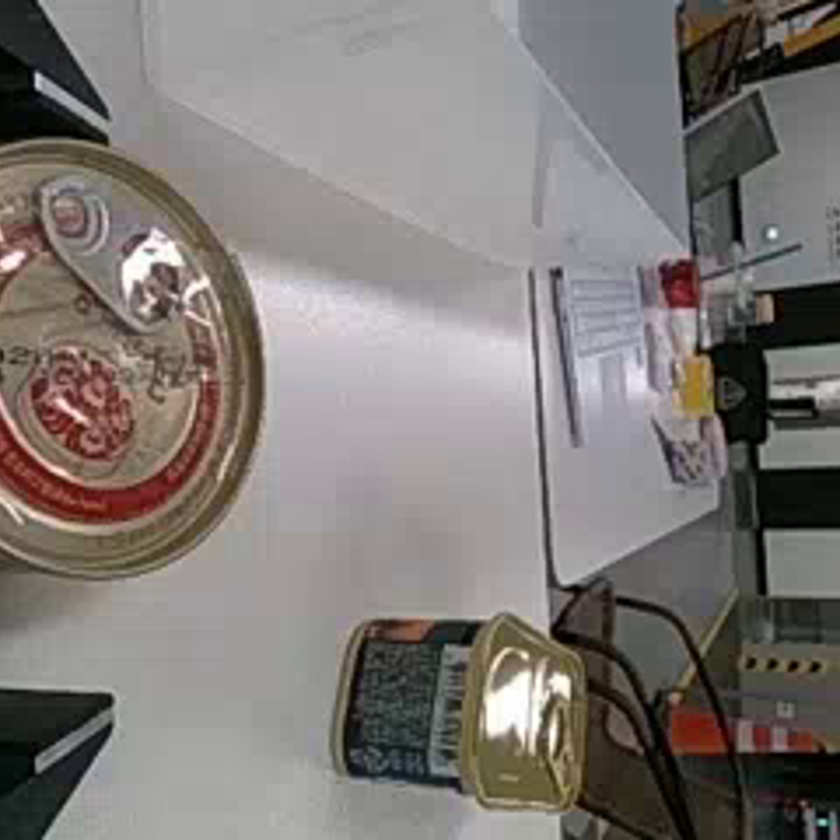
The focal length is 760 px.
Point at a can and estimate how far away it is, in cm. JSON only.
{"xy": [460, 719], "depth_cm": 21.8}
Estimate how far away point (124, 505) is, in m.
0.134
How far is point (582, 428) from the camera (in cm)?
82.9
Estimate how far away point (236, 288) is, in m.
0.164
